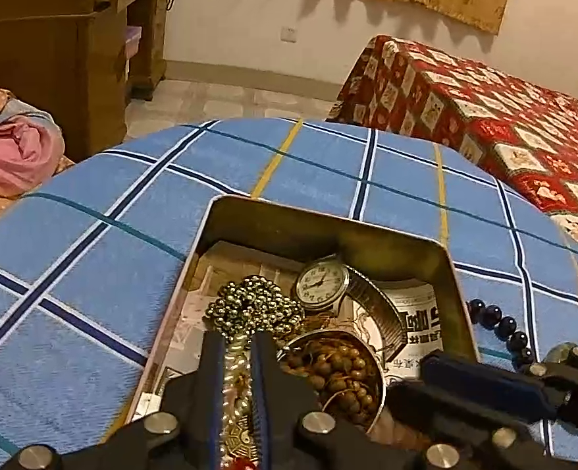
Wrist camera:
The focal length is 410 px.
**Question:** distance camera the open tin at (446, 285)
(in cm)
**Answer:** Approximately 23.0 centimeters.

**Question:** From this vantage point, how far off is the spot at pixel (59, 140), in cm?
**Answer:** Approximately 95.5 centimeters.

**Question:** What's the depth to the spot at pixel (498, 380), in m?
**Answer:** Approximately 0.127 meters.

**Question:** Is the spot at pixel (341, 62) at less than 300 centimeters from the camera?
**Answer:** Yes.

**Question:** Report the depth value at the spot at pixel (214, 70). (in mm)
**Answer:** Approximately 2092 millimeters.

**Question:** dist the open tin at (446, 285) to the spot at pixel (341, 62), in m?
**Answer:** Approximately 2.150 meters.

